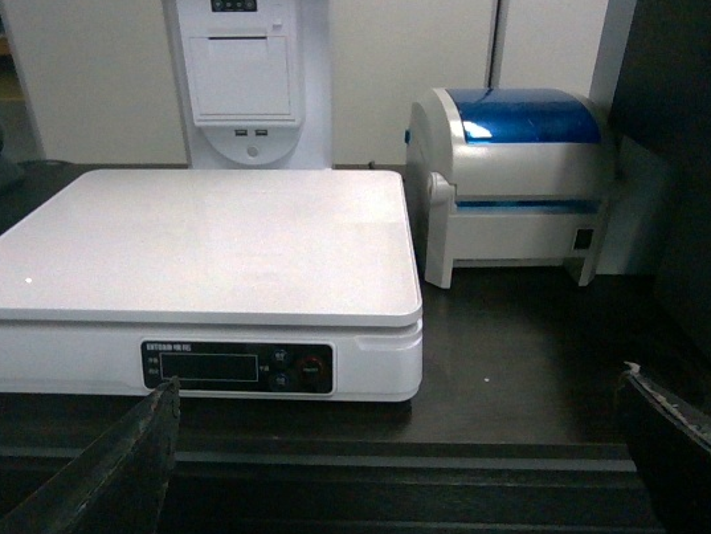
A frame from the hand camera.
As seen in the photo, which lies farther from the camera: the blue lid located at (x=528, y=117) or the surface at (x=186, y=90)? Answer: The surface at (x=186, y=90).
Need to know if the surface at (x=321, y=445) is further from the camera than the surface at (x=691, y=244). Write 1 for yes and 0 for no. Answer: 0
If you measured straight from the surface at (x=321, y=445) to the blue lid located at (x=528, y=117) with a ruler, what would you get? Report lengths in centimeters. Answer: ~35 centimetres.
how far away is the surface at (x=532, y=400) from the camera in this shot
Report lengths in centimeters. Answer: ~41 centimetres.
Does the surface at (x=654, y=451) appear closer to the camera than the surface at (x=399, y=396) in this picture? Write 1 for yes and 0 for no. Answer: 1
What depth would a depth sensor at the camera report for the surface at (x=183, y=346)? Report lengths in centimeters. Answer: ~35 centimetres.
